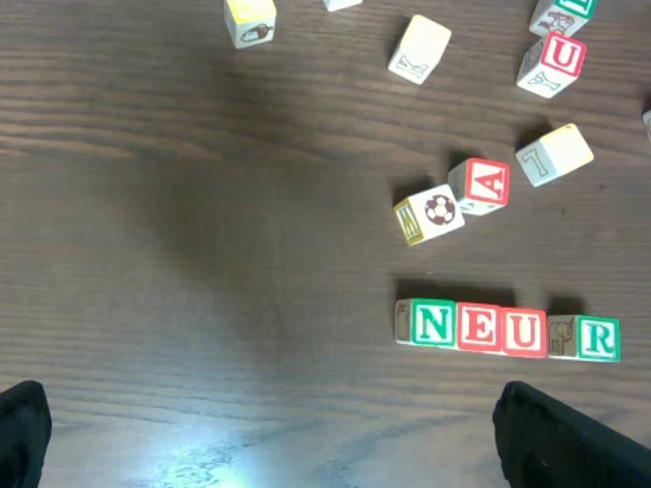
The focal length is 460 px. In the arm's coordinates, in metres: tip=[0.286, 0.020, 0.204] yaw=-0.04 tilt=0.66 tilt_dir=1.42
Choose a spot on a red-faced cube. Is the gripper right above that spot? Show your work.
Red-faced cube: at (480, 176)
Going straight down, the gripper lands at: (239, 360)
Offset right in the picture ≈ 0.159 m
Offset up in the picture ≈ 0.122 m
Picture right, in the arm's axes = (cos(yaw), sin(yaw)) = (cos(-0.04), sin(-0.04)) = (0.999, -0.040)
Picture up, in the arm's axes = (-sin(yaw), cos(yaw)) = (0.040, 0.999)
Move = offset right · picture right + offset up · picture up = 0.159 · (0.999, -0.040) + 0.122 · (0.040, 0.999) = (0.164, 0.116) m
Goal = tip + move = (0.286, 0.020) + (0.164, 0.116) = (0.450, 0.136) m
Distance to move = √(0.164² + 0.116²) = 0.201 m
Lined up (within 0.02 m)? 0.201 ≥ 0.02, so no
